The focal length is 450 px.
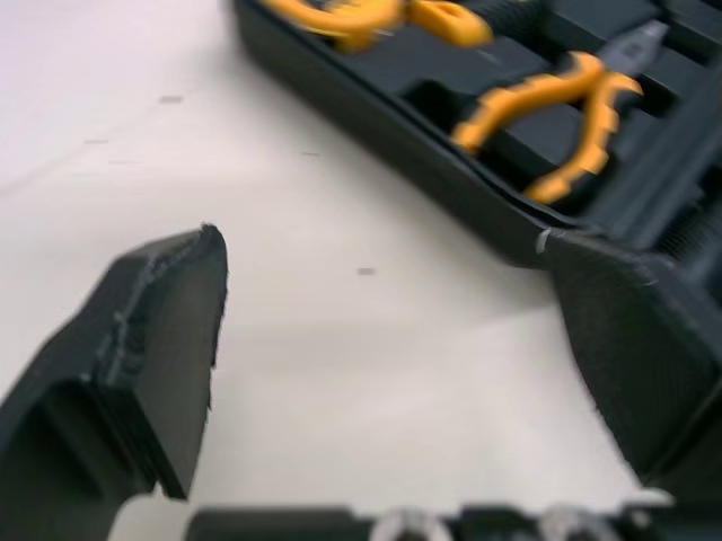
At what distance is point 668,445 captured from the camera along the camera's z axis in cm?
6.2

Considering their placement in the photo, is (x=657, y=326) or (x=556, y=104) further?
(x=556, y=104)

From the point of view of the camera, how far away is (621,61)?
0.764 feet

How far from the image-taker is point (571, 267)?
0.087 metres

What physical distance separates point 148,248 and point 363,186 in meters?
0.131

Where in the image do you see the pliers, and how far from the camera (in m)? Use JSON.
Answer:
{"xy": [592, 134], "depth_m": 0.197}

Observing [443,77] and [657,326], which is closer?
[657,326]

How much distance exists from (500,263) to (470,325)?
1.27 inches

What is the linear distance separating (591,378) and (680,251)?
0.122m

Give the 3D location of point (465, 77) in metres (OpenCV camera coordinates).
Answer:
(0.050, -0.092, 0.210)

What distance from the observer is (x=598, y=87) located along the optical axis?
21.7cm

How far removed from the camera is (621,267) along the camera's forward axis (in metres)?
0.071

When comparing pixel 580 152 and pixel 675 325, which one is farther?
pixel 580 152

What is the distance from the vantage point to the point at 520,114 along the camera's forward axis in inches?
8.11

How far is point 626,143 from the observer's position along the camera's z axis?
19.7 cm

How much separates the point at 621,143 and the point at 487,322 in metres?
0.110

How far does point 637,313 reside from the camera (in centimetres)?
6.7

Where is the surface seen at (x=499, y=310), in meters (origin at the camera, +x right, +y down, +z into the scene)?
(0.051, 0.015, 0.162)
